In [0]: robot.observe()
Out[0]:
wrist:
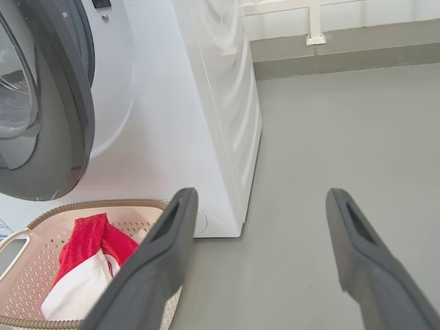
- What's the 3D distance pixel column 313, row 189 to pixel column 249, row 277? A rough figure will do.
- 273 mm.
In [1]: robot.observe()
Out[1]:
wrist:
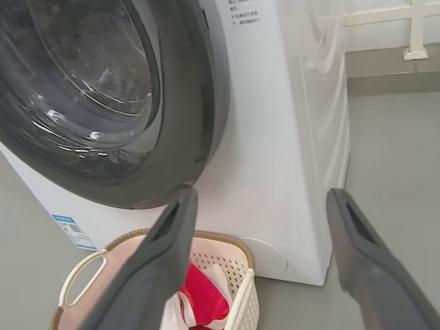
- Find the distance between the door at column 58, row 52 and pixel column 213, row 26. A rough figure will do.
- 322 mm.
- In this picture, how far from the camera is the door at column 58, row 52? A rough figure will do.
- 545 mm.
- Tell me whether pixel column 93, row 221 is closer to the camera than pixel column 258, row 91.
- No.
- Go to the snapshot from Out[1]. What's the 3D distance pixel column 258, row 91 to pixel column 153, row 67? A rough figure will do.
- 122 mm.
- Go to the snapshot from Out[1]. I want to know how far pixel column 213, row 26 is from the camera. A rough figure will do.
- 342 mm.
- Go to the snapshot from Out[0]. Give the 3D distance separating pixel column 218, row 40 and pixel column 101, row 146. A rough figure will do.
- 276 mm.
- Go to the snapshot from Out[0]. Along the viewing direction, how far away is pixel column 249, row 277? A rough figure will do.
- 620 mm.
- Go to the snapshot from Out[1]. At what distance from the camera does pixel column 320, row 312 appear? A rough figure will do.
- 554 mm.
